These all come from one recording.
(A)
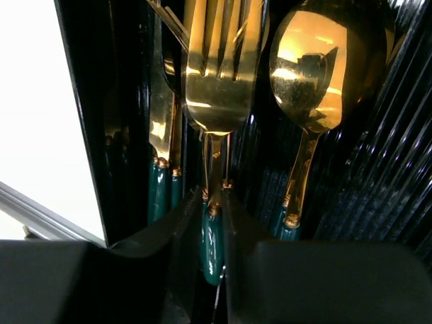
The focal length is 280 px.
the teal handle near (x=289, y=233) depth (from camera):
144 mm
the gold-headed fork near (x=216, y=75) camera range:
108 mm
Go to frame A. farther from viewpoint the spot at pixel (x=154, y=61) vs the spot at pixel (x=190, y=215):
the spot at pixel (x=154, y=61)
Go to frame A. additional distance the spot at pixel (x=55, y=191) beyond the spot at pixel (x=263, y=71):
204 mm
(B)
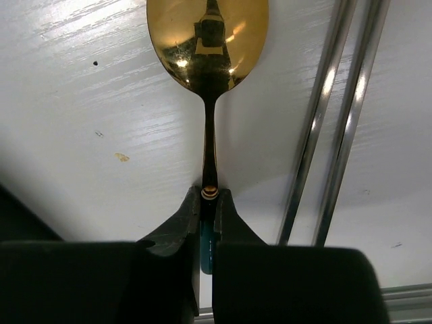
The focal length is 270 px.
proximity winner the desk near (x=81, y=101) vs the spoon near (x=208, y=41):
the spoon
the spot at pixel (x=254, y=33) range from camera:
87 mm
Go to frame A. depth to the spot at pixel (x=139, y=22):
143 mm
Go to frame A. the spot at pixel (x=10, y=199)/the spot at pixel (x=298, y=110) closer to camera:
the spot at pixel (x=298, y=110)
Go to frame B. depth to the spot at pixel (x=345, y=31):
93 mm
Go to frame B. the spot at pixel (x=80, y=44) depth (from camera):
100 mm
